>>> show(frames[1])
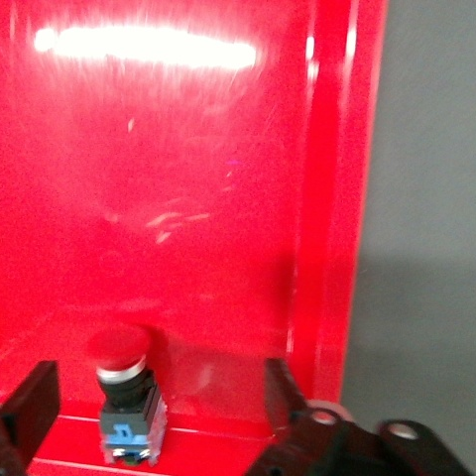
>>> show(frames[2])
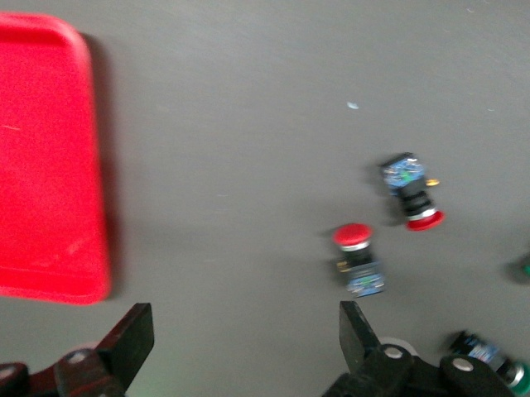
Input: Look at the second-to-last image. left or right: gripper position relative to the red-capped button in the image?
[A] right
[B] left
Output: [A] right
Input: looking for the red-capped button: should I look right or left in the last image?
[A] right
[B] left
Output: [A] right
